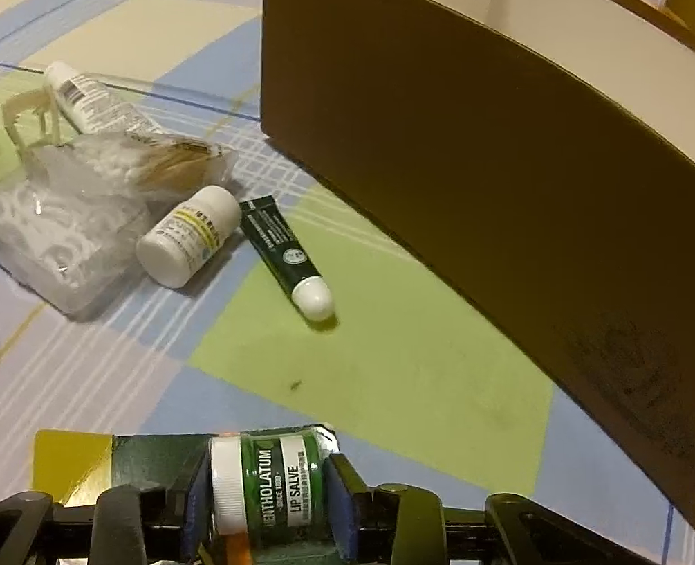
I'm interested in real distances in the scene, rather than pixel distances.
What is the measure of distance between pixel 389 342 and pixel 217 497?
0.364 ft

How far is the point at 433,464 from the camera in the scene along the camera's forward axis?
18.0 centimetres

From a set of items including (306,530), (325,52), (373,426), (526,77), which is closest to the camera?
(306,530)

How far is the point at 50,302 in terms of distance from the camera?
0.200m

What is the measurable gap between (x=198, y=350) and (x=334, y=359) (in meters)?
0.054

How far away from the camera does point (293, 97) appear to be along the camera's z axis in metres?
0.254

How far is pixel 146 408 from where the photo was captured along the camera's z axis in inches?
6.94

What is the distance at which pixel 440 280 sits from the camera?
0.240 metres

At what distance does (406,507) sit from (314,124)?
208mm

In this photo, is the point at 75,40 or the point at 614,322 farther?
the point at 75,40

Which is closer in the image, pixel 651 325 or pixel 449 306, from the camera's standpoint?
pixel 651 325

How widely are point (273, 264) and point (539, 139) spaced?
0.121 metres

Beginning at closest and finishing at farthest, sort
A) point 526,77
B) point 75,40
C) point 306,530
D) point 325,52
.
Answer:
point 306,530 → point 526,77 → point 325,52 → point 75,40

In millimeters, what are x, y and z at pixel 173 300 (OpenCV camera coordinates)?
(-73, 7, 211)

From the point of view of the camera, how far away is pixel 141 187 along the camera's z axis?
0.649ft

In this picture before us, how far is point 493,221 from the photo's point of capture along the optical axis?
7.92 inches

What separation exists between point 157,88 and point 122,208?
16.2 centimetres

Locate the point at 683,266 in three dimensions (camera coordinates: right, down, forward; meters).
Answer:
(0.111, -0.008, 0.143)

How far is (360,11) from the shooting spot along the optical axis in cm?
19.1

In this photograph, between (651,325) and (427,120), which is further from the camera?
(427,120)

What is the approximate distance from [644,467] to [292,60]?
0.808 ft

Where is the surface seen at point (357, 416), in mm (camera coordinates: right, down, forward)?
(4, 50, 189)

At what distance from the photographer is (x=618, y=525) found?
0.172 metres
